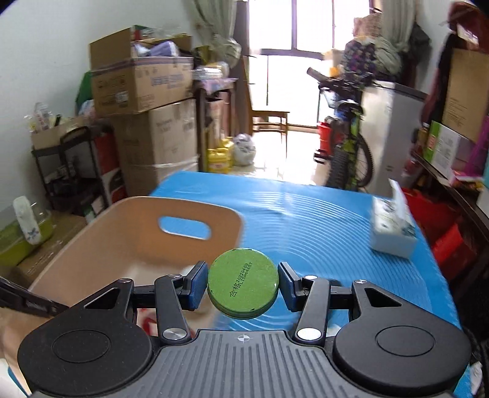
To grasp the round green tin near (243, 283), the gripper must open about 3.7 cm.
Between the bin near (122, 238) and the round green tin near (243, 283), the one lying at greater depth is the bin.
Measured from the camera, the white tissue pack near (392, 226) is 35.9 cm away.
